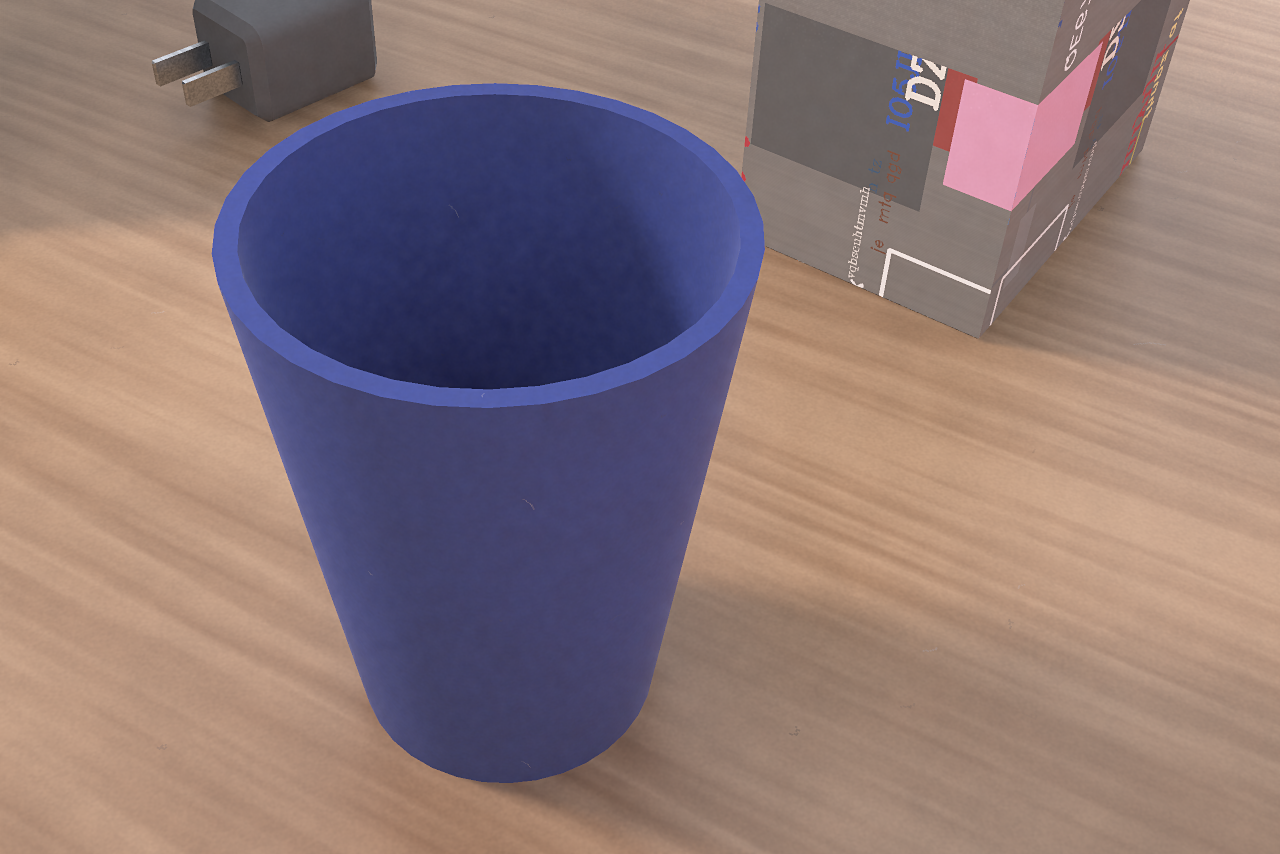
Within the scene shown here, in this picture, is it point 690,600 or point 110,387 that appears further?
point 110,387

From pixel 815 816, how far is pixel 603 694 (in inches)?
1.53

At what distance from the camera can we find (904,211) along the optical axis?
300 millimetres

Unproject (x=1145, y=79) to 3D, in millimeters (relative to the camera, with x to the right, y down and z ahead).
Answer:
(115, -79, 332)

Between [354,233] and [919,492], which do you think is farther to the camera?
[919,492]

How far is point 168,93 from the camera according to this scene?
1.205ft

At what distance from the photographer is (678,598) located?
0.25m

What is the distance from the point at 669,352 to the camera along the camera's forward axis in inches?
6.50

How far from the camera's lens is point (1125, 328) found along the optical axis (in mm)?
312

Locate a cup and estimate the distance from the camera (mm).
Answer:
[504, 496], 170 mm

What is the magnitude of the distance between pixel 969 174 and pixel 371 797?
16.2 cm

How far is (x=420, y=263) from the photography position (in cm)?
21.7

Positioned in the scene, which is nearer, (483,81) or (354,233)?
(354,233)

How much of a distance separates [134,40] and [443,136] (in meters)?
0.22

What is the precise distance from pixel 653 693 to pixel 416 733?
0.04 m

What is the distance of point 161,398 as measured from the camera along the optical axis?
0.936ft

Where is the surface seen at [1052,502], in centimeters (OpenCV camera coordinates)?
(7.7, 1.4, 27.3)

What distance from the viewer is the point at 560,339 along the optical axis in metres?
0.23
